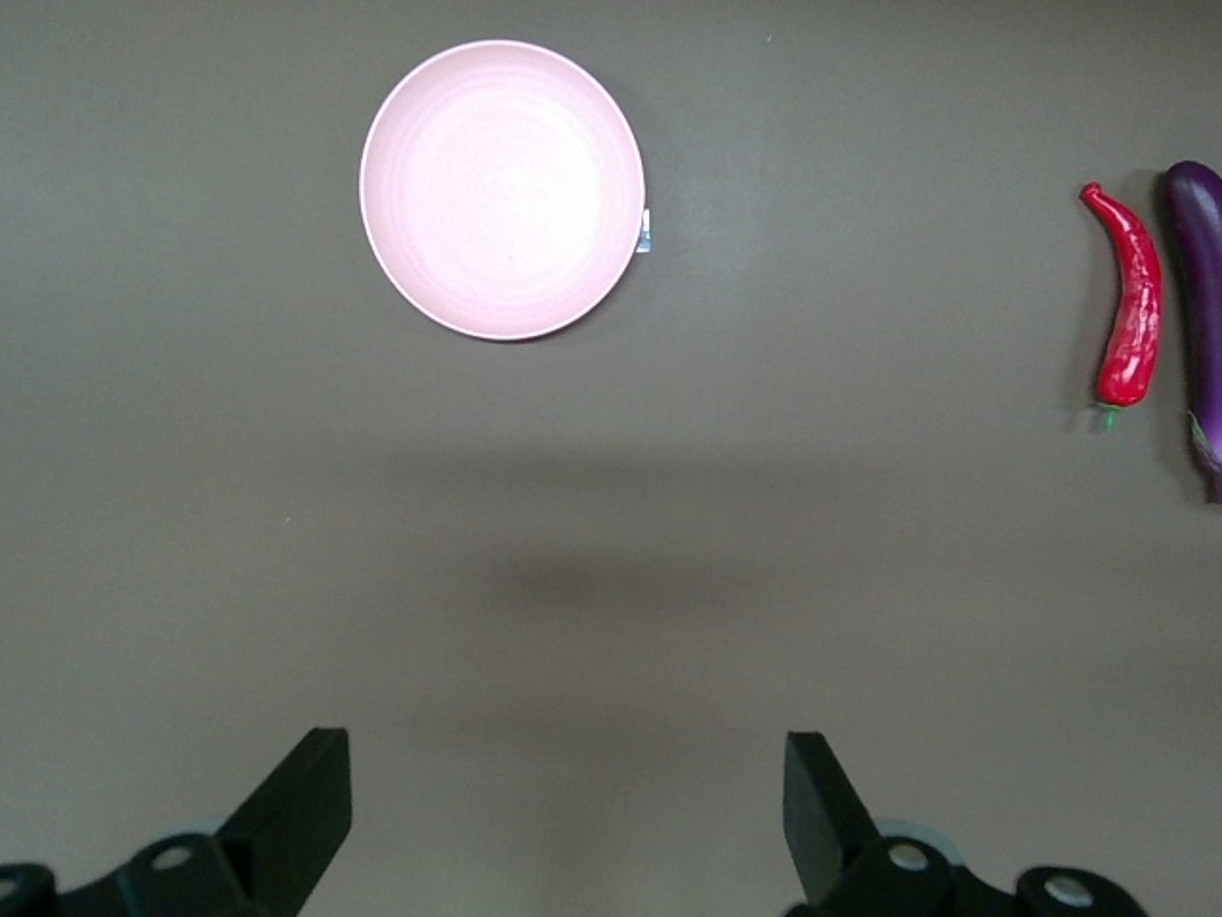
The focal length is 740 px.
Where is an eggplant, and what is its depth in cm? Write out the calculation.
Position in the image: (1190, 182)
Opposite edges: (1191, 161), (1191, 436)
Span in the image = 436 - 161 = 275 px
True span ≈ 19.8 cm
Depth = focal length * true span / span in the image = 740 * 19.8 / 275 = 53.3 cm
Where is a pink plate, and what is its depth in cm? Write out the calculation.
Position in the image: (503, 176)
Opposite edges: (503, 41), (503, 339)
Span in the image = 339 - 41 = 298 px
True span ≈ 20.0 cm
Depth = focal length * true span / span in the image = 740 * 20.0 / 298 = 49.7 cm
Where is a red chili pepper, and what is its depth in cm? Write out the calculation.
Position in the image: (1127, 371)
Opposite edges: (1118, 201), (1134, 403)
Span in the image = sqrt((1134 - 1118)^2 + (403 - 201)^2) = 203 px
True span ≈ 14.3 cm
Depth = focal length * true span / span in the image = 740 * 14.3 / 203 = 52.1 cm
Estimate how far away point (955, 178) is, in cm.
52.5
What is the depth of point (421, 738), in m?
0.622
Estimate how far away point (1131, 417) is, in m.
0.556
